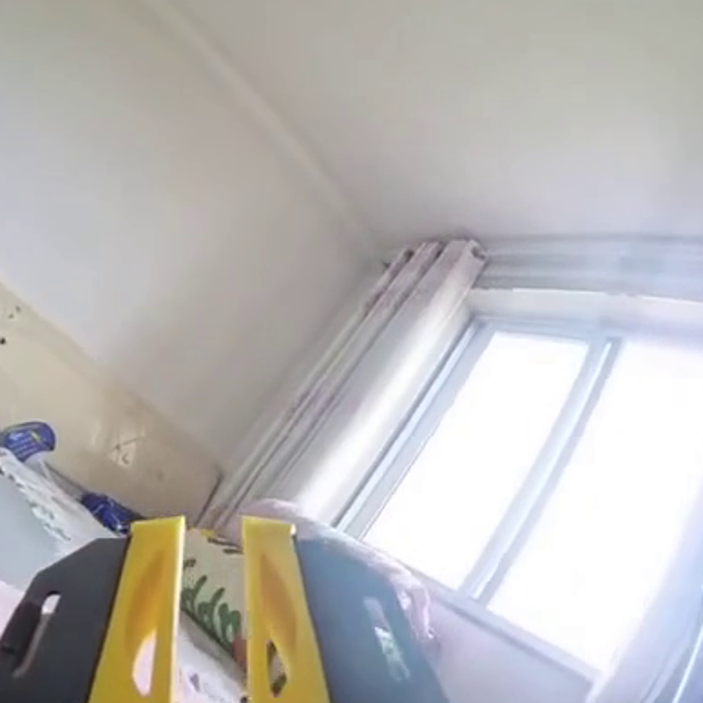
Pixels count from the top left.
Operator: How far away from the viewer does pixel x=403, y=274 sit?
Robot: about 3.51 metres
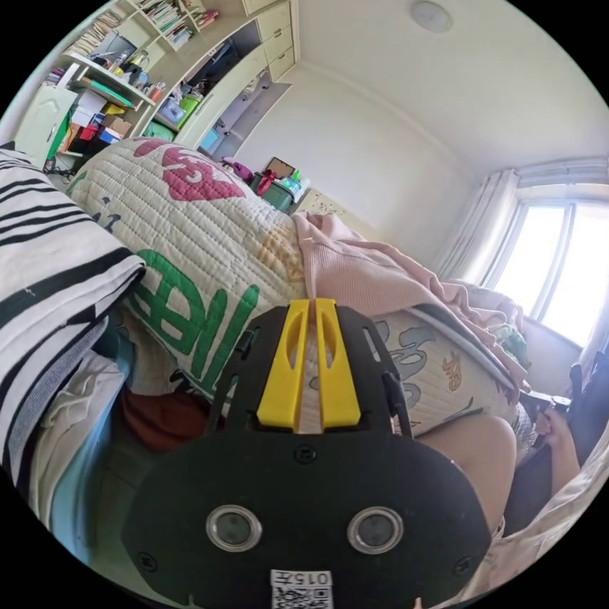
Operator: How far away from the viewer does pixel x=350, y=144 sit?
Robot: about 2.29 metres
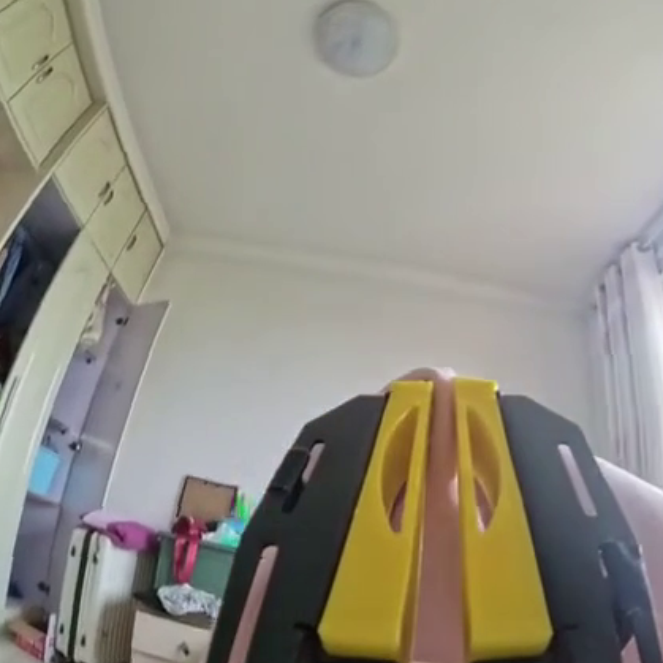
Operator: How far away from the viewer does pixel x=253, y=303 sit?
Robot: about 3.48 metres
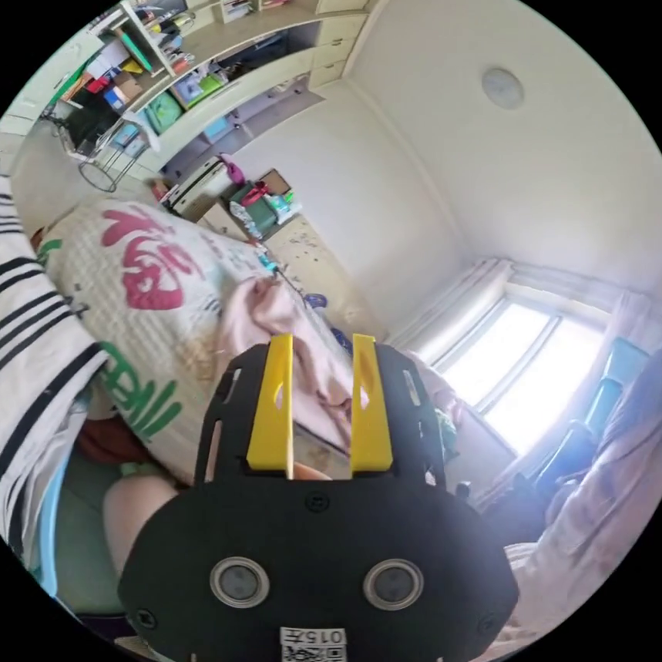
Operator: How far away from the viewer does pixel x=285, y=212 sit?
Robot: about 2.40 metres
